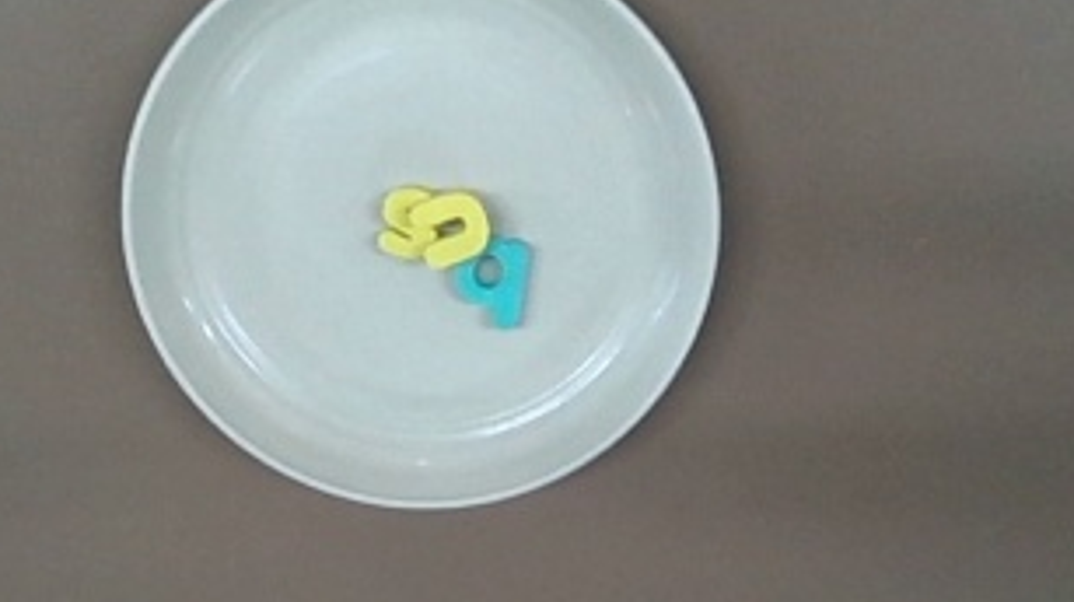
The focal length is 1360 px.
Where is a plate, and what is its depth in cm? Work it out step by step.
Location: (383, 61)
Opposite edges: (124, 215), (718, 215)
Apparent size = 718 - 124 = 594 px
Real size: about 19.9 cm
Distance from the camera = focal length * real size / apparent size = 1360 * 19.9 / 594 = 45.6 cm
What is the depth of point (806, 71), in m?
0.45
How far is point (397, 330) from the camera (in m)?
0.48
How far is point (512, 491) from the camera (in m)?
0.48
